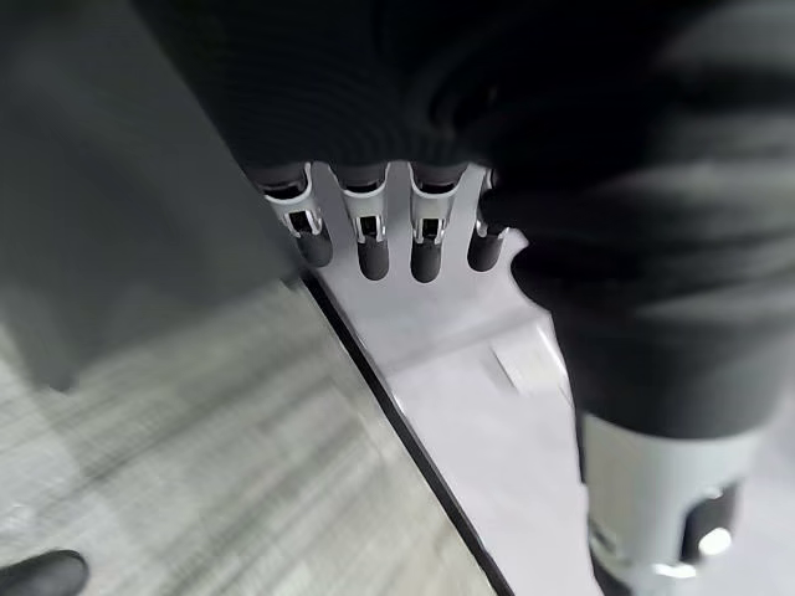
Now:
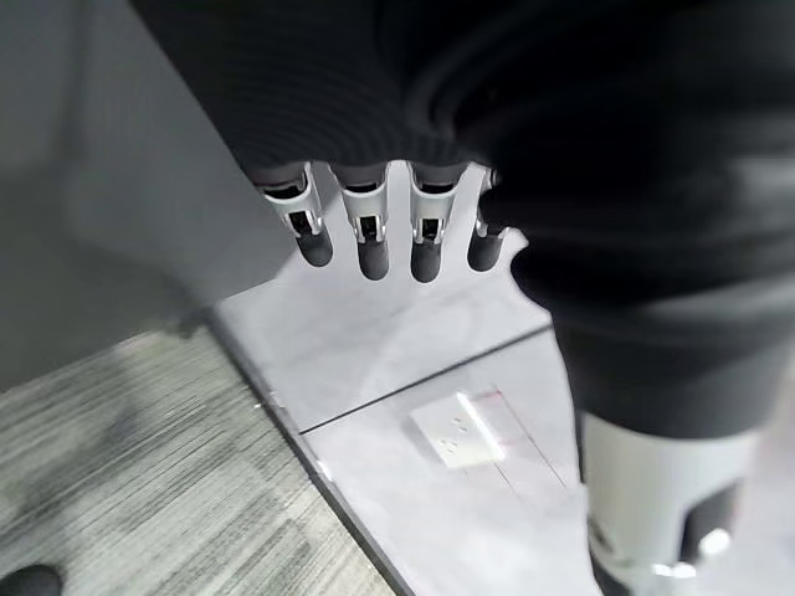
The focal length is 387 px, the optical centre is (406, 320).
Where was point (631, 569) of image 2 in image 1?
on the gripper
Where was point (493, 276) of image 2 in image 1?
hidden
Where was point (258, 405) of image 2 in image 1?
[344, 348]
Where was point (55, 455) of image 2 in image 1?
[209, 369]
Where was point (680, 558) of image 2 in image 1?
on the gripper
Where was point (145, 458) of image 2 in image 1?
[271, 379]
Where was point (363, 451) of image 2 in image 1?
[434, 388]
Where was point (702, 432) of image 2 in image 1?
on the gripper
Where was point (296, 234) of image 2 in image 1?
on the gripper
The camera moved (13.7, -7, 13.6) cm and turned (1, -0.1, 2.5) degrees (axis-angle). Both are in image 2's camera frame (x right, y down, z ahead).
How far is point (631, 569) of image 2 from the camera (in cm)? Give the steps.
Same point in image 1: it moves with the camera, so can't triangulate
Depth by eye ≈ 8.0 cm
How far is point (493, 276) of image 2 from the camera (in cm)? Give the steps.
Same point in image 1: hidden, so can't triangulate
Depth by eye ≈ 37.0 cm
